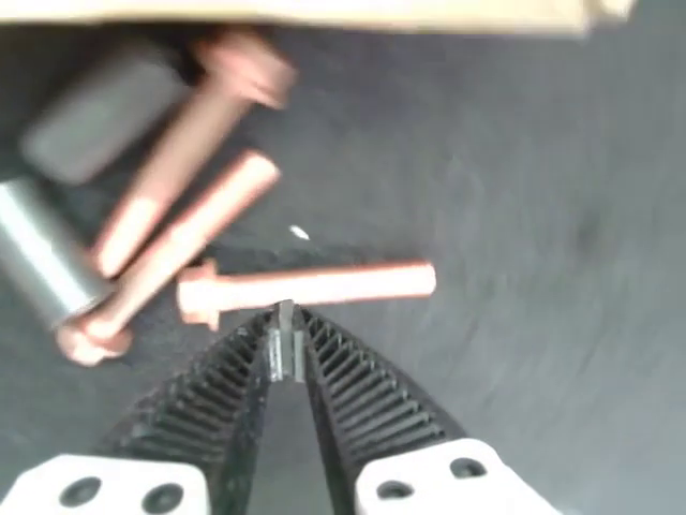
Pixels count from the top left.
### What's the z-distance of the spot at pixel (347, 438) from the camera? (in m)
0.085 meters.

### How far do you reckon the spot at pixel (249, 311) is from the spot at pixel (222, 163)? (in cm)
4.3 centimeters.

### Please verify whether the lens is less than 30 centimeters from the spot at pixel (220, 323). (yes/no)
Yes.

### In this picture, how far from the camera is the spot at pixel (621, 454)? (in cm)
17.2 centimeters.

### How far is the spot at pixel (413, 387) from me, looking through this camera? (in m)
0.097 meters.

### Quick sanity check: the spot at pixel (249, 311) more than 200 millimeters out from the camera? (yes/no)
No.

